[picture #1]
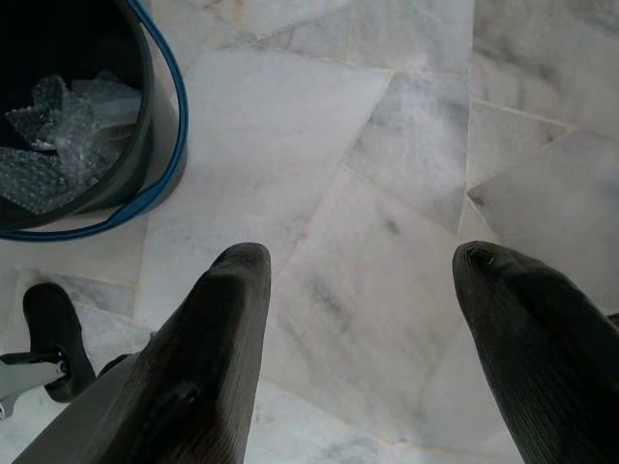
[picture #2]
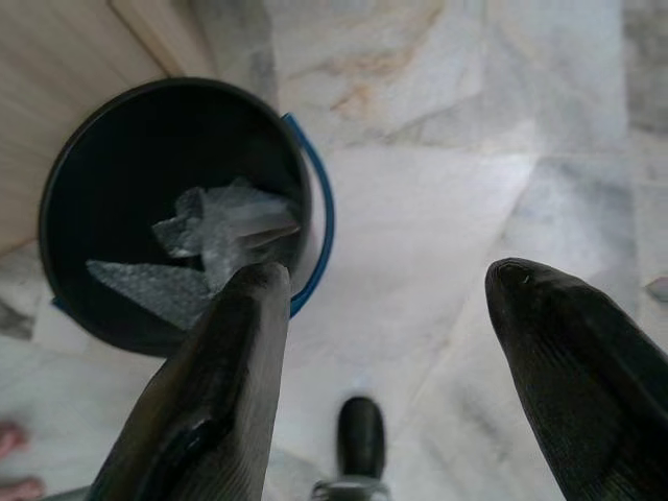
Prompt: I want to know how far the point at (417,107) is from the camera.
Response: approximately 700mm

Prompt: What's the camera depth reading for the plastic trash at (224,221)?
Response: approximately 605mm

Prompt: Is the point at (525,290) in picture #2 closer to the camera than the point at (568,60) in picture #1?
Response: yes

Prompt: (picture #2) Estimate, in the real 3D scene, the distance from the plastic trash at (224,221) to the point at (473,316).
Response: approximately 393mm

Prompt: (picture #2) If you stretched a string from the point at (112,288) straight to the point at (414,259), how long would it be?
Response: approximately 419mm

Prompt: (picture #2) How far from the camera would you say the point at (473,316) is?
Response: approximately 633mm

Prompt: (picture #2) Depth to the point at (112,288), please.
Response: approximately 461mm

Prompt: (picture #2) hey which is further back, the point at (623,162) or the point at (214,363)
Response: the point at (623,162)

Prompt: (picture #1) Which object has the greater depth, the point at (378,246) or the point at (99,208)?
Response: the point at (378,246)

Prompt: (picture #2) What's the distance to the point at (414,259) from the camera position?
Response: approximately 657mm

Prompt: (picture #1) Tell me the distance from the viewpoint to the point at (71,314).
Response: approximately 615mm

